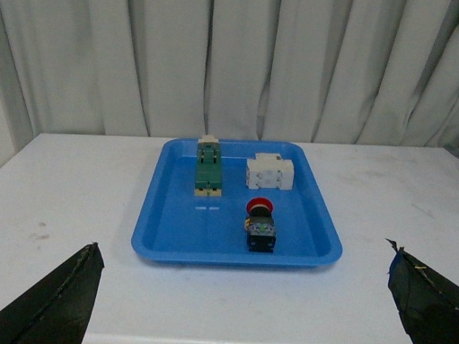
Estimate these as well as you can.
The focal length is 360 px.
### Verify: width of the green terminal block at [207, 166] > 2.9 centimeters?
Yes.

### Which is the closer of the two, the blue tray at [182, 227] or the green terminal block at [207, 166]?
The blue tray.

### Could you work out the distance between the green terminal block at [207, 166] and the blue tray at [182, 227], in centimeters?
13 centimeters.

